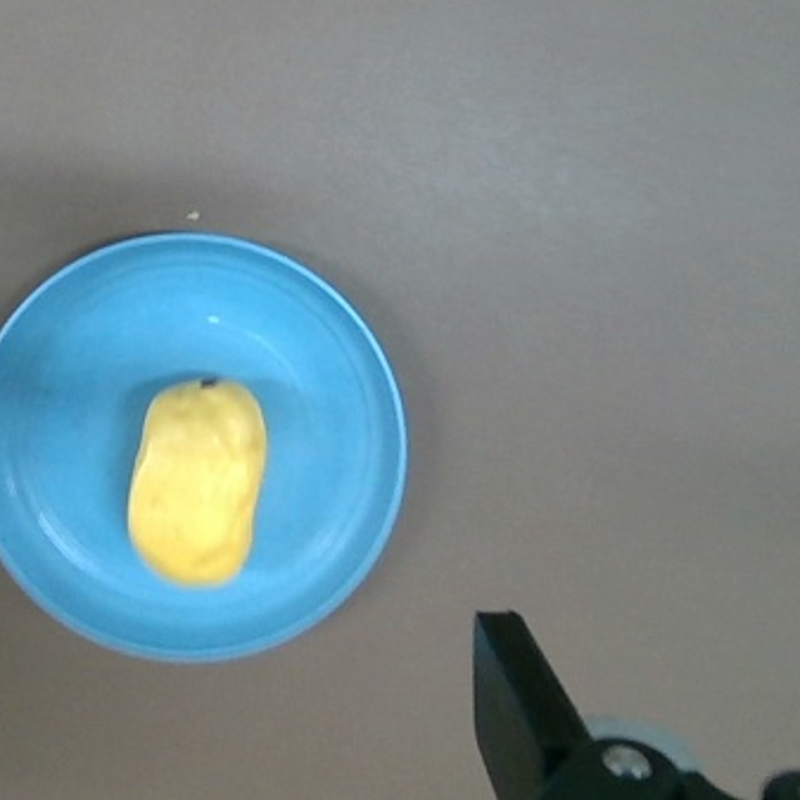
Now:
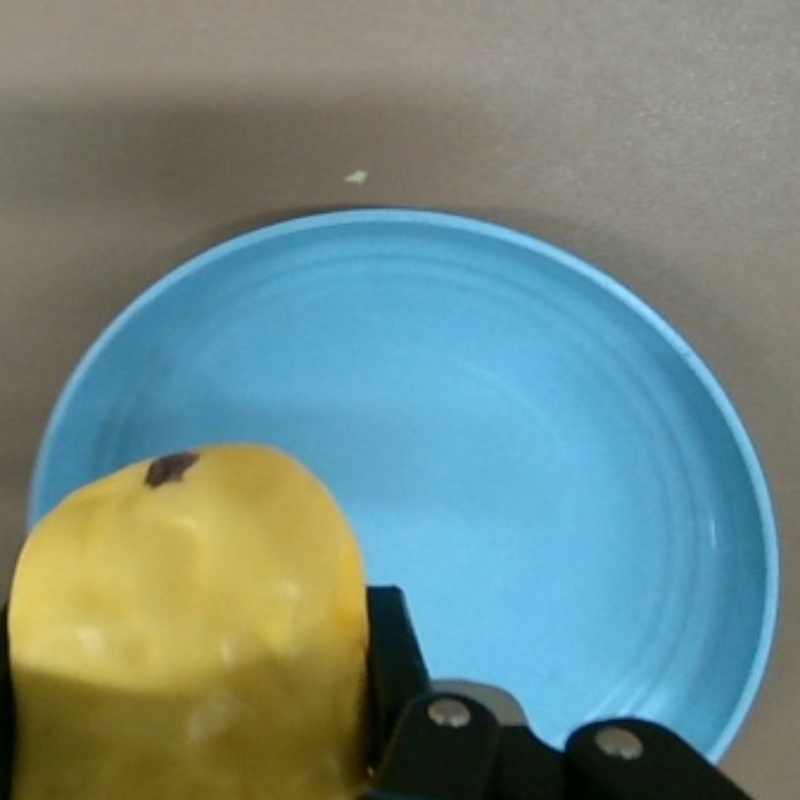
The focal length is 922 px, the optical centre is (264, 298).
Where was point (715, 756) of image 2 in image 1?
[369, 563]
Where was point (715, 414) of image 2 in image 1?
[379, 365]
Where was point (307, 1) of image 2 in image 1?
[173, 111]
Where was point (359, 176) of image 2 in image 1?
[195, 217]
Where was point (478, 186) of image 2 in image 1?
[263, 229]
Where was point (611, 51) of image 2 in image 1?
[340, 161]
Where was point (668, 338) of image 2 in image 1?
[356, 321]
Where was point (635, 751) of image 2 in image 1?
on the gripper
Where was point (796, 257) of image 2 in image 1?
[431, 285]
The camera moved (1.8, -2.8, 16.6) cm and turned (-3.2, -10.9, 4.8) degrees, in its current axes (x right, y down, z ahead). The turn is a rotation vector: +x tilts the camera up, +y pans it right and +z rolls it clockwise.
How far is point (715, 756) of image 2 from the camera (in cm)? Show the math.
Same point in image 1: (369, 563)
Lens distortion: small
With the camera's turn undone = (369, 563) rotated by (3.2, 10.9, -4.8) degrees = (571, 501)
Disparity in y = 501 − 756 = -255 px
Pixels from centre = 501 − 298 = 203 px
Depth = (focal length × move down − pixels from centre × move ahead) / disparity = (922 × (-2.8) − 203 × 16.6) / (-255) = (-2581.6 − 3369.8) / (-255) = -5951.4 / (-255) = 23.3 cm
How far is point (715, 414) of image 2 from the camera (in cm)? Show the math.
Same point in image 1: (379, 365)
Lens distortion: small
With the camera's turn undone = (379, 365) rotated by (3.2, 10.9, -4.8) degrees = (566, 297)
Disparity in x = 566 − 715 = -149 px
Pixels from centre = 566 − 264 = 302 px
Depth = (focal length × move right − pixels from centre × move ahead) / disparity = (922 × 1.8 − 302 × 16.6) / (-149) = (1659.6 − 5013.2) / (-149) = -3353.6 / (-149) = 22.5 cm
